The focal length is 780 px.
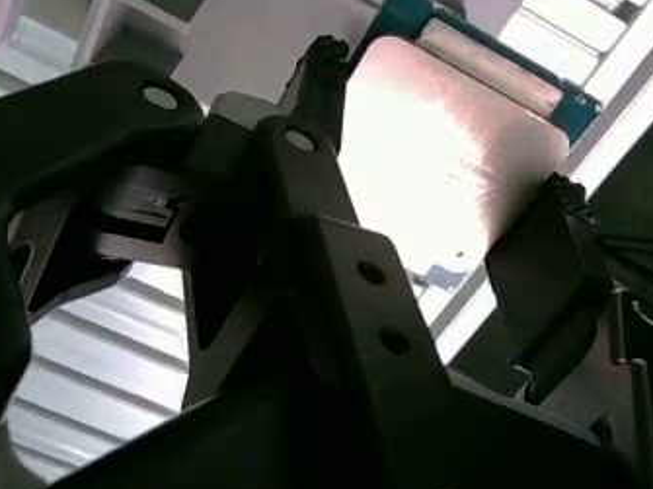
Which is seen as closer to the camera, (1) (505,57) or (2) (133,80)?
(2) (133,80)

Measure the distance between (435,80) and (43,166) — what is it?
7.1 centimetres

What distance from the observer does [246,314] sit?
3.73 inches

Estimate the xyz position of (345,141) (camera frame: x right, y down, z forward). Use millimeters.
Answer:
(4, -19, 141)

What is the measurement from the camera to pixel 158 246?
0.11m

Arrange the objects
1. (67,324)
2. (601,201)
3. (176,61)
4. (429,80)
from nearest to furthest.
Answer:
(429,80) < (176,61) < (67,324) < (601,201)

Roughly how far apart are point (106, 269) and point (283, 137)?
0.098 feet

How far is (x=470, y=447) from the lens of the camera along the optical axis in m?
0.07

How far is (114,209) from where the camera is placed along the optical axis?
103 mm

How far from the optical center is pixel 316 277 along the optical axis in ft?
0.28

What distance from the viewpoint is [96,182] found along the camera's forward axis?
0.318ft

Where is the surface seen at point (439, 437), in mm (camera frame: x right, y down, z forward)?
(10, 17, 70)

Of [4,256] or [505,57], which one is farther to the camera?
[505,57]

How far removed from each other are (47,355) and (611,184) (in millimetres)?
1057

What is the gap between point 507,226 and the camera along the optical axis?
0.496 feet

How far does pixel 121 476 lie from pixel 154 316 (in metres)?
0.36

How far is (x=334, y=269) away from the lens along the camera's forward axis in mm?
83

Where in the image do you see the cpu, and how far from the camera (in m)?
(439, 147), 0.141 m
